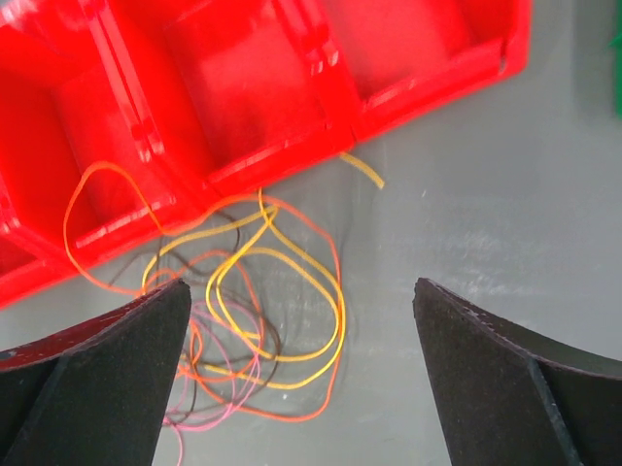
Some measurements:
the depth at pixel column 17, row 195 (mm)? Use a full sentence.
The distance from the camera to pixel column 17, row 195 is 268mm.
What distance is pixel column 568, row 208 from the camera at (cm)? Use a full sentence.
The estimated depth of pixel column 568, row 208 from the camera is 27.3cm.
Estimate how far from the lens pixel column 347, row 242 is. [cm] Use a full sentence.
Looking through the camera, pixel column 347, row 242 is about 30.2cm away.
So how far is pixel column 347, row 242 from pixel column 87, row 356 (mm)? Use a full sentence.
From pixel column 347, row 242 to pixel column 87, row 356 it is 237mm.
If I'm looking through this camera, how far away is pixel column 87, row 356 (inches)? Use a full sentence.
From the lens, pixel column 87, row 356 is about 3.1in away.
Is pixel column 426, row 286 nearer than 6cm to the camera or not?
no
